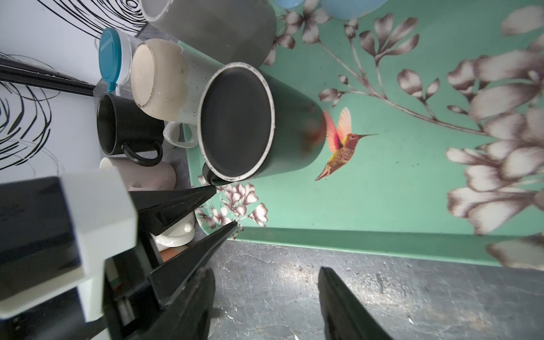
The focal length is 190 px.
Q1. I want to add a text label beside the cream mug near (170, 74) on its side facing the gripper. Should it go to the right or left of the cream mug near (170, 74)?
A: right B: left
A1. A

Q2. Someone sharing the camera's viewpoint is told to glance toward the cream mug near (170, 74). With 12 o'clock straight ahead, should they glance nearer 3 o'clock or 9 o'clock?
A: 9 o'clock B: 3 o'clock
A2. A

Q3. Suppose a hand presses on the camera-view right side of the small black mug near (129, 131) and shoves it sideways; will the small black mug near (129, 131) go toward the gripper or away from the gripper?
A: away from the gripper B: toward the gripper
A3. A

